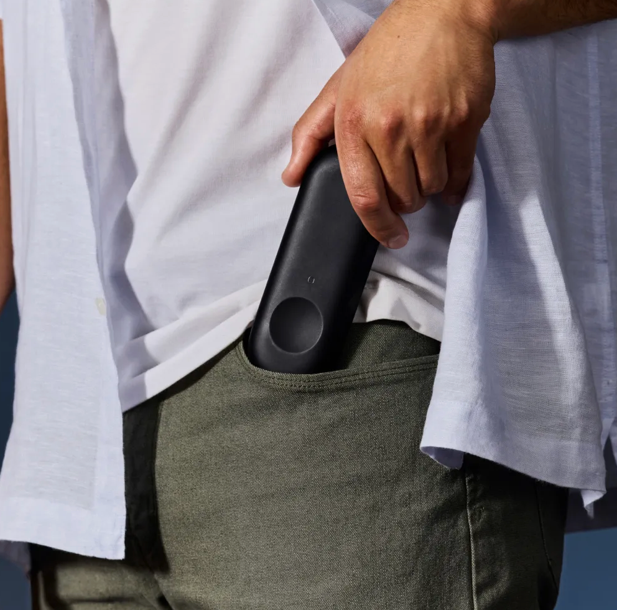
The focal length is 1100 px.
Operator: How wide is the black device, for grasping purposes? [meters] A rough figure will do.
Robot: 0.06
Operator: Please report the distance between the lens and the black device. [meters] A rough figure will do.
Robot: 0.66
